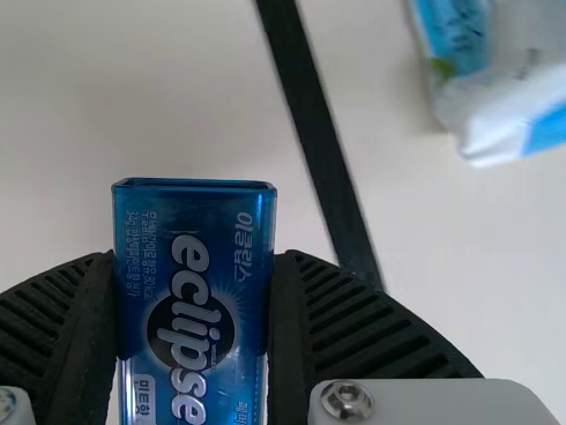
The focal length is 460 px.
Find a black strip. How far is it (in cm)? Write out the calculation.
Pixel: (314, 121)
Edge pixels: (296, 129), (332, 118)
Apparent size = sqrt((332 - 296)^2 + (129 - 118)^2) = 38 px
Real size: about 1.7 cm
Depth = focal length * real size / apparent size = 460 * 1.7 / 38 = 20.6 cm
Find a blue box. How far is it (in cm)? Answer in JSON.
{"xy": [192, 364], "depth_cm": 10.9}
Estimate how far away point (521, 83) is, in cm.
16.8
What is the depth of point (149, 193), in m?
0.102
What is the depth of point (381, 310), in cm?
9.0
